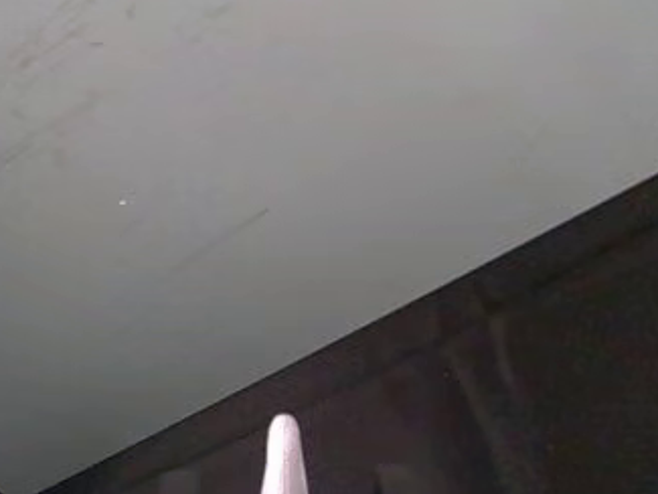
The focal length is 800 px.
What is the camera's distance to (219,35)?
0.683 m

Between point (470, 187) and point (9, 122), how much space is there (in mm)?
445

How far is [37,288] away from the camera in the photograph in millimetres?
824

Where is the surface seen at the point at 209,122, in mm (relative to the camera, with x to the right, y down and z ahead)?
(-111, -116, 729)

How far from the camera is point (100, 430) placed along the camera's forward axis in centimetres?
94.7

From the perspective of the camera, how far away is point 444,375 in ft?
1.343

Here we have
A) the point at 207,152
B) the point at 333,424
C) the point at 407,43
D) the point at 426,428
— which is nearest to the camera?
the point at 426,428

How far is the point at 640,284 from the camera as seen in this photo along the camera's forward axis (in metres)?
0.381

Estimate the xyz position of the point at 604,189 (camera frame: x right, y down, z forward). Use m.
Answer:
(0.262, -0.057, 0.801)

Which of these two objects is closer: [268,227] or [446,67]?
[446,67]

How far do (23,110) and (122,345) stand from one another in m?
0.293

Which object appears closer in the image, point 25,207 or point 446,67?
point 446,67

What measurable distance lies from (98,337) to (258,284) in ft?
0.629

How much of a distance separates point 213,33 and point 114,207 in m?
0.207

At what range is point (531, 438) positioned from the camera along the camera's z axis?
0.358 m

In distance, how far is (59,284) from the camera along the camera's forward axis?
32.38 inches

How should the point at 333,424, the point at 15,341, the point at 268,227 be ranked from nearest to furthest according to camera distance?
the point at 333,424, the point at 268,227, the point at 15,341

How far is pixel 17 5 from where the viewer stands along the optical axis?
65.4 centimetres

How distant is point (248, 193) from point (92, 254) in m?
0.178

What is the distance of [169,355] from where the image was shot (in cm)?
88.6

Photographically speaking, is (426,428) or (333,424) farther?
(333,424)

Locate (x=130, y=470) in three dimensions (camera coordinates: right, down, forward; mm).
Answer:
(-126, 142, 500)

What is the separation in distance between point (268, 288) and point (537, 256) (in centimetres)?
44.9
